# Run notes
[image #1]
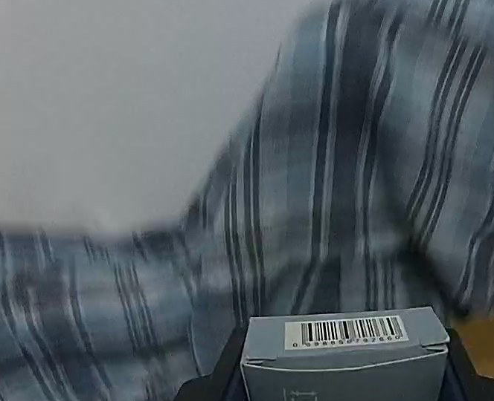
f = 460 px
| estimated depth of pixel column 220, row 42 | 0.328m |
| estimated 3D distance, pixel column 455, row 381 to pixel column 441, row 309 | 0.167m |
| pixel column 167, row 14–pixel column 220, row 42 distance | 0.046m |
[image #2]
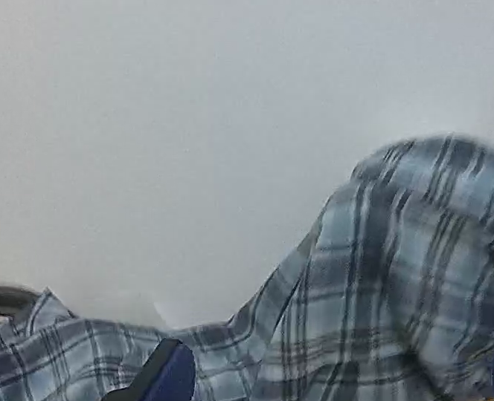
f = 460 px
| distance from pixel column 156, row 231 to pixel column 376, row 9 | 0.298m |
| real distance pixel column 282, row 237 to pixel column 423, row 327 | 0.191m |
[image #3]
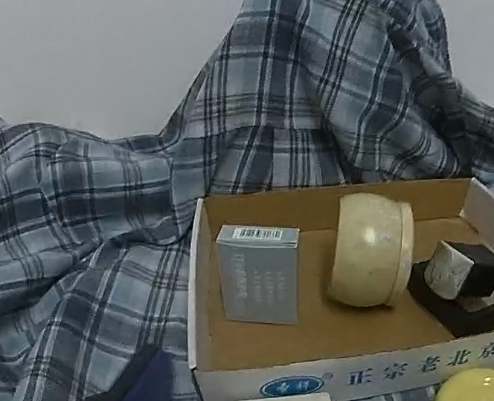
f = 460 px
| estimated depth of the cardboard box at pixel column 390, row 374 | 0.215m |
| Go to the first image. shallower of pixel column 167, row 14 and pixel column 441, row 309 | pixel column 441, row 309 |
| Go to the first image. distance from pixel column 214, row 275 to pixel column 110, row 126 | 0.195m |
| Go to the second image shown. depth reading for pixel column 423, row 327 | 0.282m |
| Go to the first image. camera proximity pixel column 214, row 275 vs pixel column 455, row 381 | pixel column 455, row 381 |
